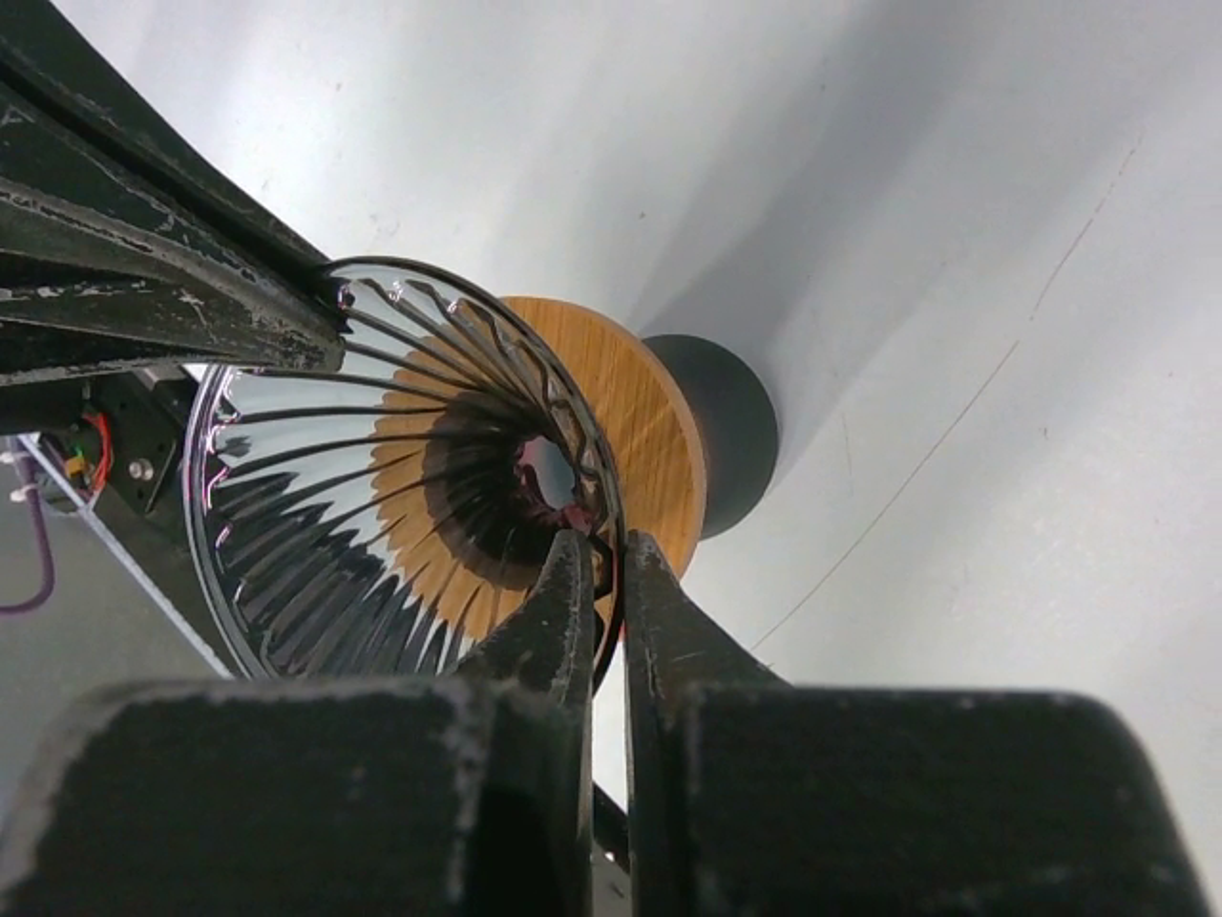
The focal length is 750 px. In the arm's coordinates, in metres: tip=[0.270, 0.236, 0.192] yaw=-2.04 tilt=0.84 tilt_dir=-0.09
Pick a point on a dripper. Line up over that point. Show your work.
Dripper: pixel (325, 497)
Spot straight below the gripper: (680, 511)
Gap right in the image ≈ -0.083 m
Gap up in the image ≈ 0.004 m
Image right, in the arm's axes = (cos(yaw), sin(yaw)) = (cos(-2.04), sin(-2.04)) = (-0.452, -0.892)
Image up, in the arm's axes = (-sin(yaw), cos(yaw)) = (0.892, -0.452)
Move = gap right · image right + gap up · image up = -0.083 · (-0.452, -0.892) + 0.004 · (0.892, -0.452) = (0.041, 0.072) m
New position = tip + move = (0.270, 0.236) + (0.041, 0.072) = (0.311, 0.308) m
Length of the move = √(0.041² + 0.072²) = 0.083 m
Lined up to begin with (within 0.02 m)? 0.083 ≥ 0.02, so no
